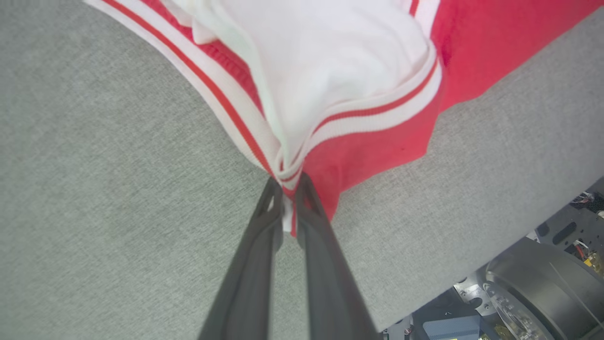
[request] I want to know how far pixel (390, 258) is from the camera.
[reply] 6.2 in
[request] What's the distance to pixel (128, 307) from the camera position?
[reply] 5.7 in
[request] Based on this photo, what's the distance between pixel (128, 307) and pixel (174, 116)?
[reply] 5.1 in
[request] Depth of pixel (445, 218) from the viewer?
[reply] 6.1 in
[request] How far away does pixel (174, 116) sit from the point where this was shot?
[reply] 4.9 in
